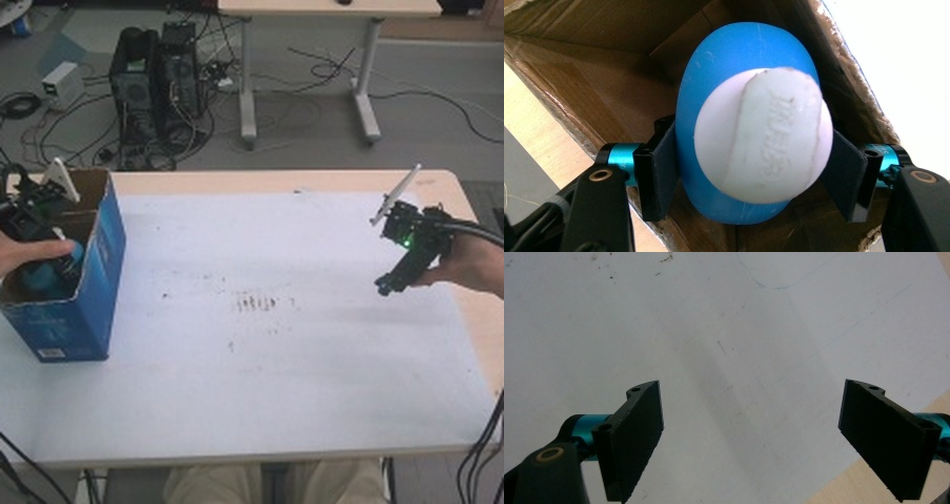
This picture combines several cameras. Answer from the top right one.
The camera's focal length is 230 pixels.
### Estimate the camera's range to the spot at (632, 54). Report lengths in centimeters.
It's roughly 18.8 cm from the lens.

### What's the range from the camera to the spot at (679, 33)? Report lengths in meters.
That's 0.229 m.

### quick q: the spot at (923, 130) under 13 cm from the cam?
no

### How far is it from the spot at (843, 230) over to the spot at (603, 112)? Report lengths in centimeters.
Best guess: 12.4 cm.

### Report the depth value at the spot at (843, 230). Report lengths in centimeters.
The spot at (843, 230) sits about 10.5 cm away.

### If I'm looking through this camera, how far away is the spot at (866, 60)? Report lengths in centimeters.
It's 22.9 cm away.

